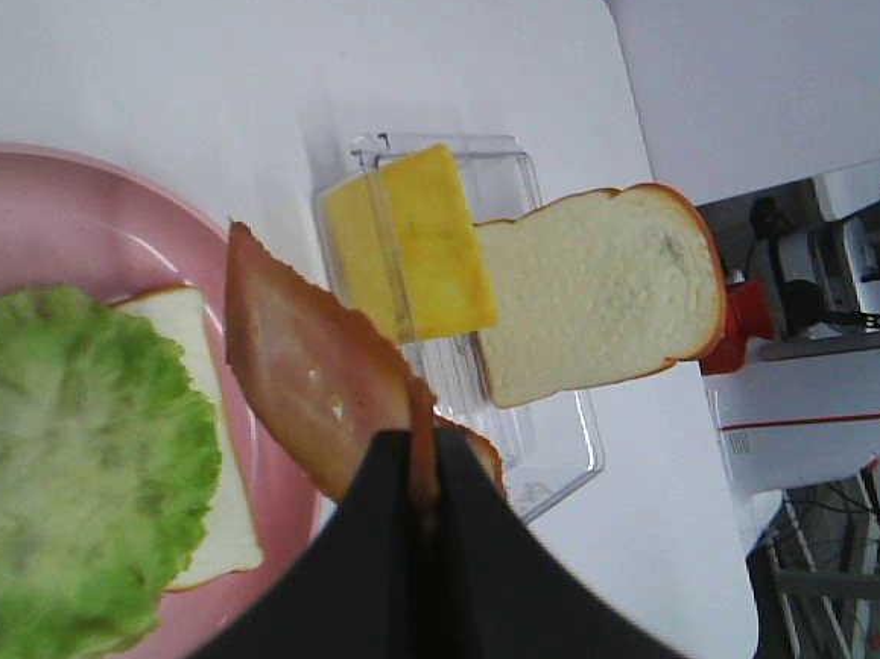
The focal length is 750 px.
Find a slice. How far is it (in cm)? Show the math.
Position in the image: (607, 280)
Opposite edges: (573, 197), (617, 380)
Size in pixels = √((617 − 573)² + (380 − 197)²) = 188 px
True size ≈ 9.8 cm
Distance = focal length × true size / size in pixels = 750 × 9.8 / 188 = 39.1 cm
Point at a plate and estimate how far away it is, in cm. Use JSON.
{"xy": [18, 213], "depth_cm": 25.4}
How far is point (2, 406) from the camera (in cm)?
22.4
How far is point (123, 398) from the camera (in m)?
0.25
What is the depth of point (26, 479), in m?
0.22
